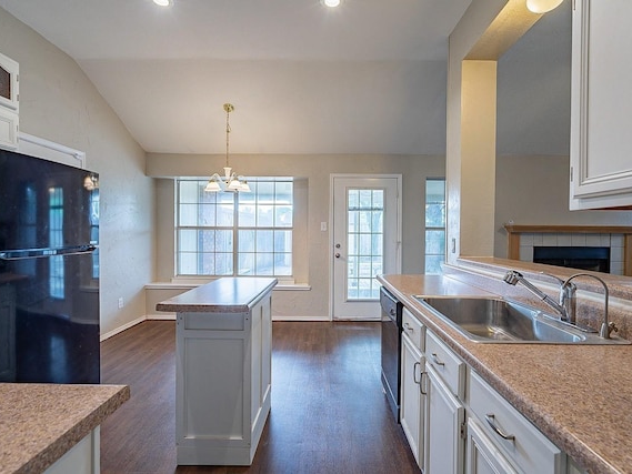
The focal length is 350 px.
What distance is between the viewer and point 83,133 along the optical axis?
3.54 m

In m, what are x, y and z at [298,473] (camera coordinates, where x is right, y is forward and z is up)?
(-0.09, 1.77, -1.19)

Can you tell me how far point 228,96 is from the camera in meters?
3.74

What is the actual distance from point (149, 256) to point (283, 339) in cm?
230

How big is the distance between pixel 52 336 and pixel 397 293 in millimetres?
1966

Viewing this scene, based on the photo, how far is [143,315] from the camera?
15.4 ft

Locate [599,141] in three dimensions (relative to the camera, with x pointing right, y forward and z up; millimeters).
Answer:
(797, 978, 269)

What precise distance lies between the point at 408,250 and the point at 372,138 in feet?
4.94

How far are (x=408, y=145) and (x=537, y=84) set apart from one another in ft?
4.80

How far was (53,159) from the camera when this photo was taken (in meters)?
3.16

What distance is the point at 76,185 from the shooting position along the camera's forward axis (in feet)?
7.12

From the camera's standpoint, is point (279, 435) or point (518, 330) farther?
point (279, 435)

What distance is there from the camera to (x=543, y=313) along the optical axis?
4.72 ft

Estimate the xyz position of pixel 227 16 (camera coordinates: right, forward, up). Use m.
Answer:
(-0.68, 2.70, 1.69)

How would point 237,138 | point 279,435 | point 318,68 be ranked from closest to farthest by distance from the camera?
point 279,435 < point 318,68 < point 237,138

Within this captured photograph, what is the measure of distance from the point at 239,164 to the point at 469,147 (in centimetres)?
306

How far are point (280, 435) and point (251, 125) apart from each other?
10.8 ft

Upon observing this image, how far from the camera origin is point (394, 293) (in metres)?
2.11

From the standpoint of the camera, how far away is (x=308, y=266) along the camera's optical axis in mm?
4838

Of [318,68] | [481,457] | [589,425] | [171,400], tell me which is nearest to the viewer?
[589,425]

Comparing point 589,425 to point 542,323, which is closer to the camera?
point 589,425

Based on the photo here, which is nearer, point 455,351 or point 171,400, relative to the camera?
point 455,351

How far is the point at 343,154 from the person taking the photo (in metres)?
4.65
